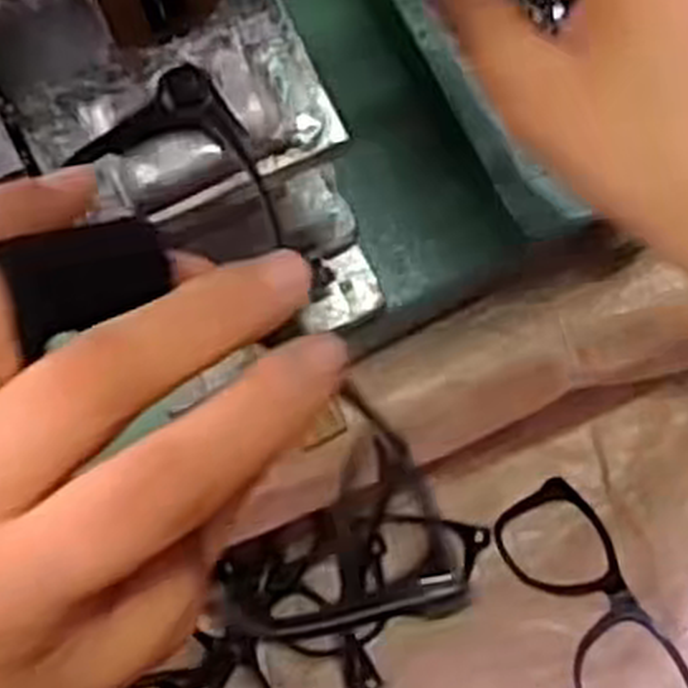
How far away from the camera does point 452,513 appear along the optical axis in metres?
0.605

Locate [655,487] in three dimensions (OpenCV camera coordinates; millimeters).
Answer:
(159, 72, 600)

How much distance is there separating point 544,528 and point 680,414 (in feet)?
0.313

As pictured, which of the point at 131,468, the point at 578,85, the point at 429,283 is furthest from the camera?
the point at 429,283

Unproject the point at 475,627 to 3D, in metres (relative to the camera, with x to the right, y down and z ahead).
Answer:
(0.064, 0.138, 0.579)

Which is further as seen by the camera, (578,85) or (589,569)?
(589,569)

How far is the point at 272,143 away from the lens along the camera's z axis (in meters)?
0.296

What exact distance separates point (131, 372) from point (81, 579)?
4.2cm

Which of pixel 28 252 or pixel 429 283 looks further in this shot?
pixel 429 283

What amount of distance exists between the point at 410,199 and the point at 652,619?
23.1 cm

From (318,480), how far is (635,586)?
0.191 m

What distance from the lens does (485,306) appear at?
491mm

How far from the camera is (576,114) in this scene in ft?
1.044

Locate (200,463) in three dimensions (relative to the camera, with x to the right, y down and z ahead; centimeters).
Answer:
(-2.8, 2.3, 23.5)

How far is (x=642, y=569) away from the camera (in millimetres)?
573

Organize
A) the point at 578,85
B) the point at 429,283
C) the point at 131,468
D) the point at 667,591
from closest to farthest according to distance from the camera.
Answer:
the point at 131,468, the point at 578,85, the point at 429,283, the point at 667,591

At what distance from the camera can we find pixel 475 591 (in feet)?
1.958

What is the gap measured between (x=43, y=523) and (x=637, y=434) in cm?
44.1

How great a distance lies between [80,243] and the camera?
0.253m

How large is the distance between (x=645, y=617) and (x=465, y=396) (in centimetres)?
14.8

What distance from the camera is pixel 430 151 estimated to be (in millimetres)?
468

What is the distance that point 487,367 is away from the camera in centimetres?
48.0
